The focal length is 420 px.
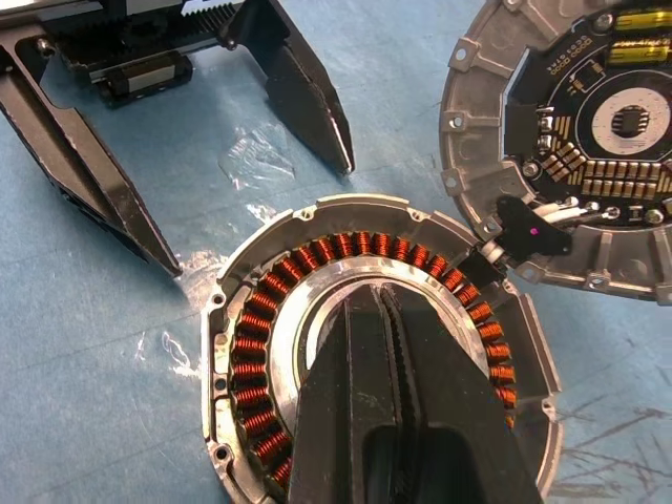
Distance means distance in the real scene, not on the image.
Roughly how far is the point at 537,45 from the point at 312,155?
0.292ft

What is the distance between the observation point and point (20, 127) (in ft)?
0.355

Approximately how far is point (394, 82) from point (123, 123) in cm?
12.1

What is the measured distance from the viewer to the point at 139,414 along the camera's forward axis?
0.377 feet

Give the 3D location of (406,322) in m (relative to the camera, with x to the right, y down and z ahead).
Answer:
(0.014, 0.013, 0.078)

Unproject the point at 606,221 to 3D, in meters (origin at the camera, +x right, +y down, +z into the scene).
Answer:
(0.072, -0.008, 0.107)

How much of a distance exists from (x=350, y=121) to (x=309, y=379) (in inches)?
5.42

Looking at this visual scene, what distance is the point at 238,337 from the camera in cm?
10.2

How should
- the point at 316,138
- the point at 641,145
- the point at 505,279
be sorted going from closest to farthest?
the point at 641,145 → the point at 505,279 → the point at 316,138

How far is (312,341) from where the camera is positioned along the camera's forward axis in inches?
4.11

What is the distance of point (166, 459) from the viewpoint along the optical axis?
11.2 cm

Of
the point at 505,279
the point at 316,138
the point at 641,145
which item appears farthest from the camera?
the point at 316,138

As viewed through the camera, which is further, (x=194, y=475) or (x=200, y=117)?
(x=200, y=117)

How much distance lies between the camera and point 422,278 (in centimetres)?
11.8

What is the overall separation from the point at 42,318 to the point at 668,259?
168mm

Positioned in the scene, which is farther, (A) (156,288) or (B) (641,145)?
(A) (156,288)

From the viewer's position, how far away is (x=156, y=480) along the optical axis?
10.9cm

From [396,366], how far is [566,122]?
8.0cm

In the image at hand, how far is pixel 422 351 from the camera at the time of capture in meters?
0.070

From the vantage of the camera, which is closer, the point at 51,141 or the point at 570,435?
the point at 51,141

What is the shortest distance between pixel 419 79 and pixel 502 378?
0.485 ft

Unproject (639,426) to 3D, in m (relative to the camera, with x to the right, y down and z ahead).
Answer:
(0.112, 0.063, 0.147)

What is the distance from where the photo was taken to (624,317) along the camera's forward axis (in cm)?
16.6
